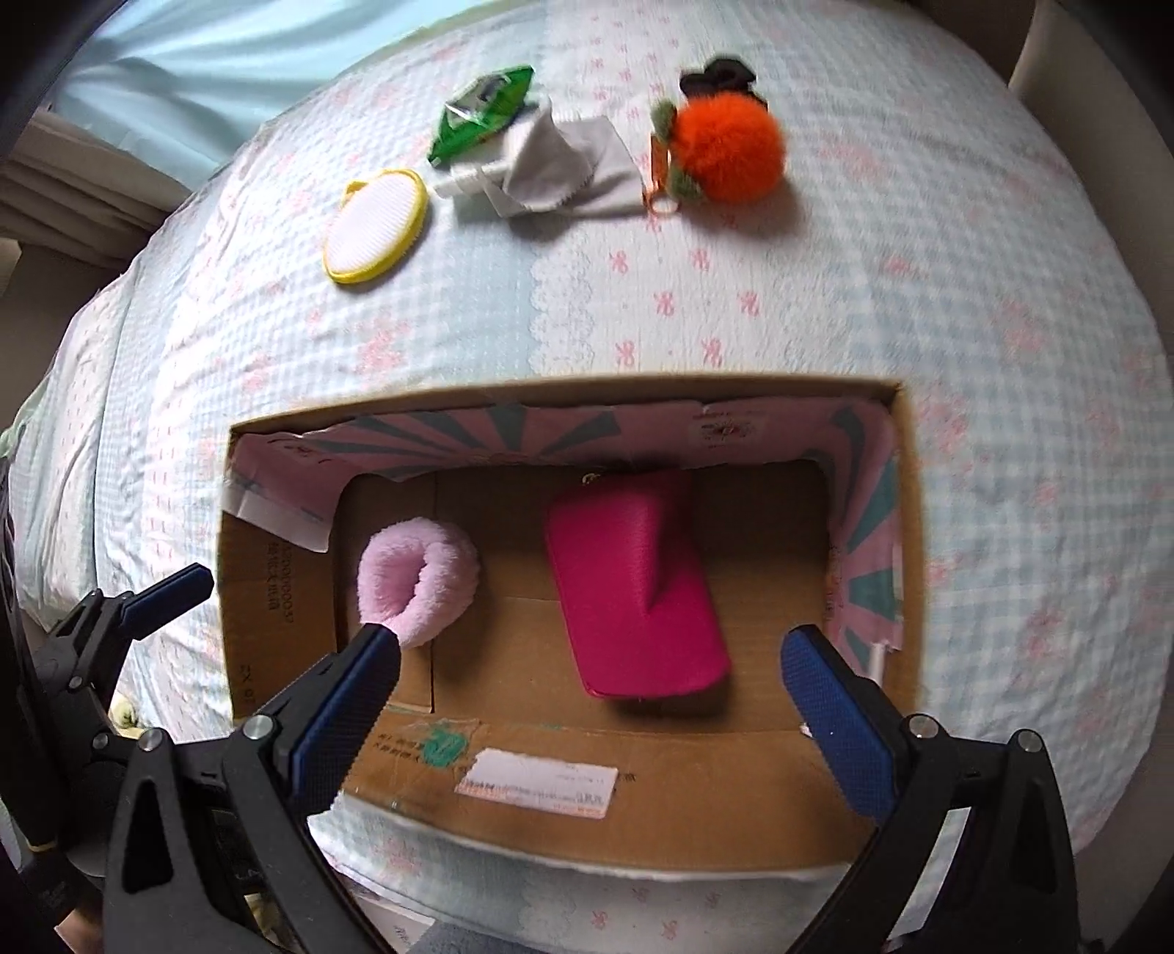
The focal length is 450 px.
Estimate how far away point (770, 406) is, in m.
0.135
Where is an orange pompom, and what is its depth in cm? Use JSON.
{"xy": [726, 147], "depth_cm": 17.9}
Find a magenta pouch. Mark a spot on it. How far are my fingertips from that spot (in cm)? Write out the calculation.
Where the fingertips would meet: at (591, 626), depth ≈ 12.9 cm
Magenta pouch: at (634, 587), depth ≈ 17.6 cm
Forward = object depth - fingertip depth = 17.6 - 12.9 = 4.7 cm
Right of the fingertips ≈ 1.7 cm
Down from the fingertips ≈ -0.3 cm
Distance = √(forward² + right² + down²) = √(4.7² + 1.7² + (-0.3)²) = 5.0 cm
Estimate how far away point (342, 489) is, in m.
0.268
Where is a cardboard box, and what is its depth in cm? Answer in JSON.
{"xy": [557, 800], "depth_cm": 15.2}
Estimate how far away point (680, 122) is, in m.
0.185
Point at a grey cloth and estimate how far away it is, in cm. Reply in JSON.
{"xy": [557, 172], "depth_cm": 22.9}
